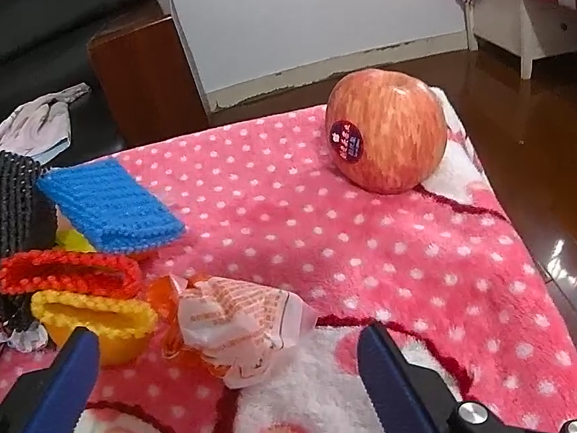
If you covered the left half of this photo with your hand, would most of the apple still be visible?
Answer: yes
A curtain drawn across the picture starting from the right side would cover which first, the apple or the orange-printed wrapper?
Answer: the apple
